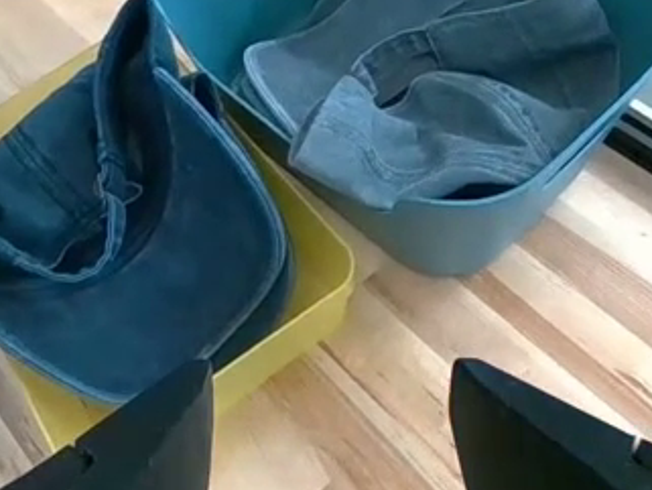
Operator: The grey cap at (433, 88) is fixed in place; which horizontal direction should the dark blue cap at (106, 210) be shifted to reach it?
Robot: right
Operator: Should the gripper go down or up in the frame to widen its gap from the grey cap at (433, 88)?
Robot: down
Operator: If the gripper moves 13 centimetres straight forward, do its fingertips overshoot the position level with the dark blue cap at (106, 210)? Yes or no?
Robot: no
